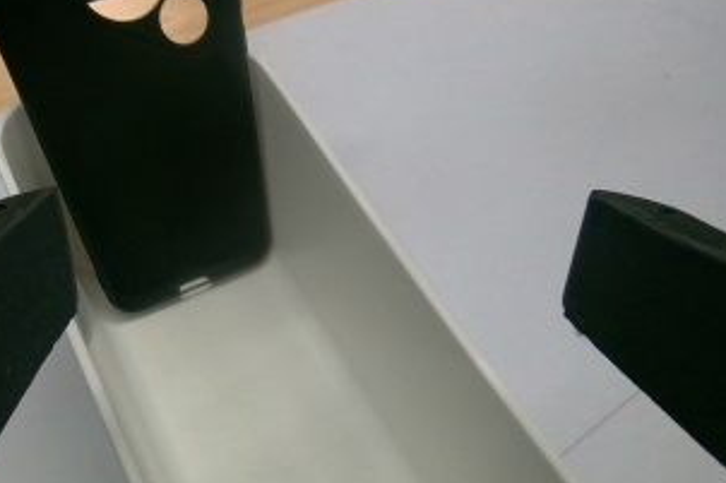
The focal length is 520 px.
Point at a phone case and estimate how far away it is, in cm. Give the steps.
Position in the image: (138, 135)
Endpoints: (42, 145), (245, 57)
Span in pixels = sqrt((245 - 42)^2 + (145 - 57)^2) = 221 px
Actual span: about 7.8 cm
Depth = focal length * actual span / span in pixels = 520 * 7.8 / 221 = 18.4 cm
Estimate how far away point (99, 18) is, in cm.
16.5
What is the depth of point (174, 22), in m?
0.37
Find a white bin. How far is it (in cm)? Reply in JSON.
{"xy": [318, 424], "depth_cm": 22.0}
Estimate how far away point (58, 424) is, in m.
0.21
